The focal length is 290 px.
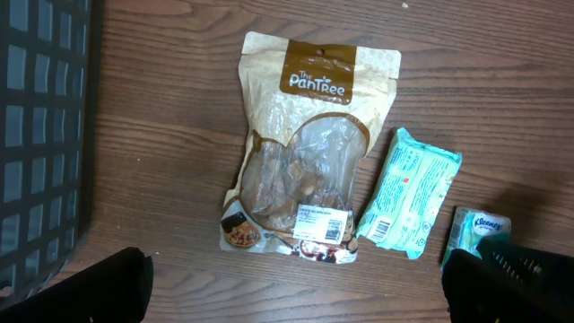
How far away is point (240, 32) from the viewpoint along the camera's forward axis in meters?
0.300

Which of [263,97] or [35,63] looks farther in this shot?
[263,97]

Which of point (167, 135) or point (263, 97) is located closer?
point (263, 97)

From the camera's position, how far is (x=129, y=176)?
0.313 m

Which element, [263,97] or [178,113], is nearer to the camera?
[263,97]

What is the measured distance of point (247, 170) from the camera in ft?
0.946

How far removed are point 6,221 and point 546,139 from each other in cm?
49.4

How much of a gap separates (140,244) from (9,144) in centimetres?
17.7

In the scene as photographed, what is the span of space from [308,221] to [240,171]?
0.083 meters

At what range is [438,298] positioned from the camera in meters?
0.342

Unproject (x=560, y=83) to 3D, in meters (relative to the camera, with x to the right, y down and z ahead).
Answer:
(0.297, -0.086, 0.316)

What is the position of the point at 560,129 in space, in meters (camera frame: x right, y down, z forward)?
(0.303, -0.036, 0.322)

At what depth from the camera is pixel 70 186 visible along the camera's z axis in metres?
0.254

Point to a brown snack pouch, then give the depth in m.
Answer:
(309, 152), 0.286 m

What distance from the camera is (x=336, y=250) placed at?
30.4 centimetres

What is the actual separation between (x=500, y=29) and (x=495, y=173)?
156 millimetres

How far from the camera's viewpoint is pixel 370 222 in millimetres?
303

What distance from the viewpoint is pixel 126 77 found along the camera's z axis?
30.1 centimetres
